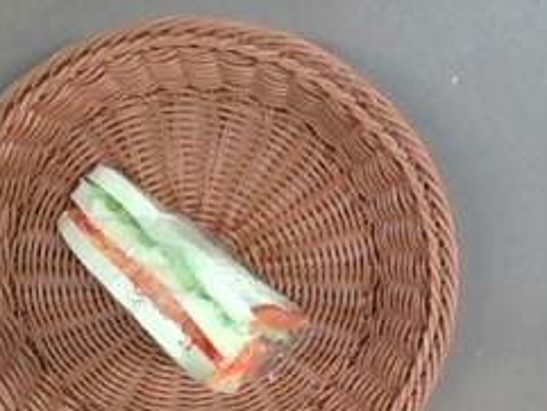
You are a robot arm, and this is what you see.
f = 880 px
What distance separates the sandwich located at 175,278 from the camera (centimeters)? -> About 44.0 cm.
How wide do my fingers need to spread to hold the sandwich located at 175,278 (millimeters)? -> About 56 mm.
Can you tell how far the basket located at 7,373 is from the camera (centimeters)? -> About 52.3 cm.
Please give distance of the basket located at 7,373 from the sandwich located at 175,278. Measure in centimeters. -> About 14.4 cm.
